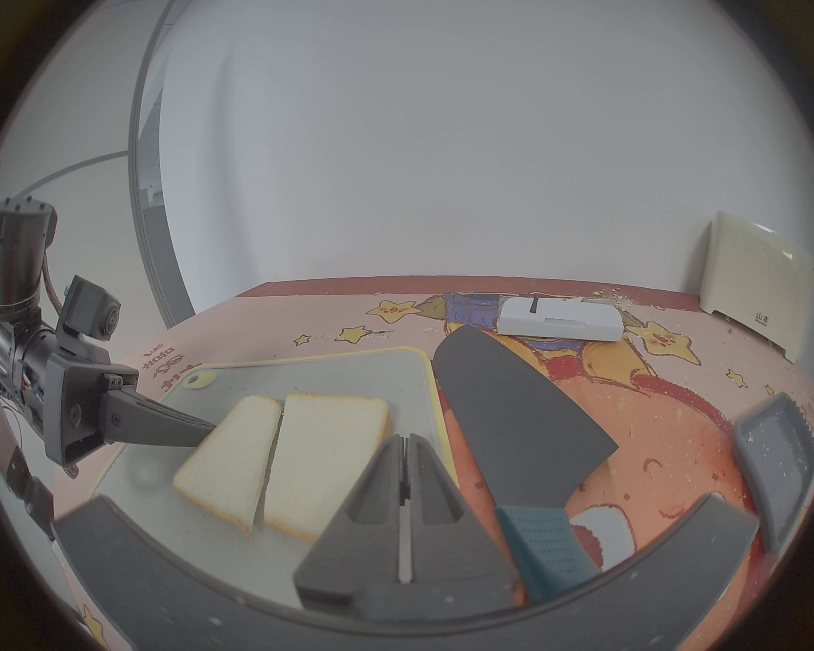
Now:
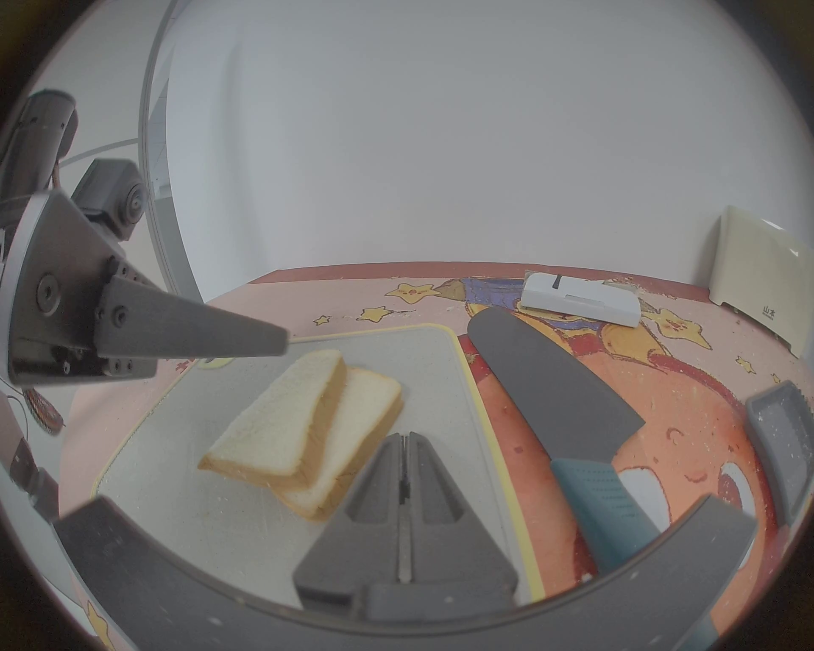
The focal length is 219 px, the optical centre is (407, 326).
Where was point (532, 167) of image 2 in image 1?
[519, 144]
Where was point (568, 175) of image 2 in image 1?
[557, 154]
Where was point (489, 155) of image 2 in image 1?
[474, 130]
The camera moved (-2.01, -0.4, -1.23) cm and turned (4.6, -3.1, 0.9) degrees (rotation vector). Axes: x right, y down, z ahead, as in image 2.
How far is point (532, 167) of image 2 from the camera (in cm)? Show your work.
In image 1: (519, 144)
Lens distortion: too large to triangulate
Estimated depth ~ 27.6 cm
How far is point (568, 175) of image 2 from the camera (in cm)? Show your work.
In image 1: (557, 154)
Lens distortion: too large to triangulate
Estimated depth ~ 25.7 cm
